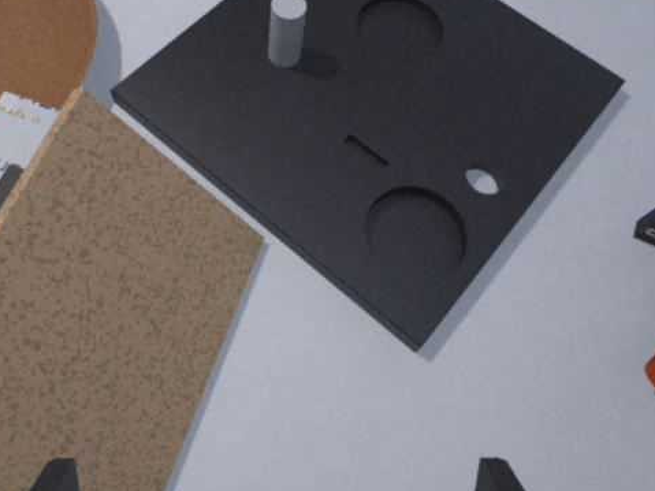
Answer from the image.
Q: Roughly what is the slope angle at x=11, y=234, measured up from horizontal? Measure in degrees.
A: Around 48 deg
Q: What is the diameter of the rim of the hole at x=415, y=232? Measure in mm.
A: Around 42 mm
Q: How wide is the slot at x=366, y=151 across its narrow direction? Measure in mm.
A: Around 5 mm
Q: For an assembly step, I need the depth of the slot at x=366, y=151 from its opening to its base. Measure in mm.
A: Around 4 mm
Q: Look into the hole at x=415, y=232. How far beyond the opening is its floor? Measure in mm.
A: Around 7 mm
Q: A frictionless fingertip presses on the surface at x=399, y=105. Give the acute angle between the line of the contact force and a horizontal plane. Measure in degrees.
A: Around 90 deg
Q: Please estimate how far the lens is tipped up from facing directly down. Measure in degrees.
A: Around 22 deg
